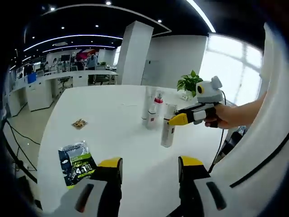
**Question:** Give the 3D distance separating the white bench located at <122, 144> and the spot at pixel <168, 173>.
(a) 18.9 cm (b) 11.2 cm
**Answer:** a

**Question:** What depth does the camera see the white bench located at <122, 144> at?
(a) 18.1 cm (b) 32.3 cm
**Answer:** b

**Question:** Can you estimate how far the white tube located at <147, 105> is from the spot at pixel <164, 89>?
(a) 103.9 cm (b) 175.0 cm
**Answer:** a

**Question:** What's the camera depth reading for the potted plant located at <189, 83>?
(a) 97.7 cm (b) 195.9 cm (c) 48.7 cm (d) 392.9 cm
**Answer:** a

**Question:** Is the spot at pixel <171, 62> more in the foreground than the small gold packet located at <79, 123>?
(a) No (b) Yes
**Answer:** a

**Question:** the depth at the spot at pixel <164, 89>?
(a) 848.6 cm (b) 252.1 cm (c) 137.4 cm (d) 462.5 cm
**Answer:** c

**Question:** What depth does the camera see the spot at pixel <168, 173> at?
(a) 41.6 cm (b) 25.1 cm
**Answer:** b

**Question:** The spot at pixel <186, 151> — depth?
(a) 62.0 cm (b) 35.1 cm
**Answer:** b

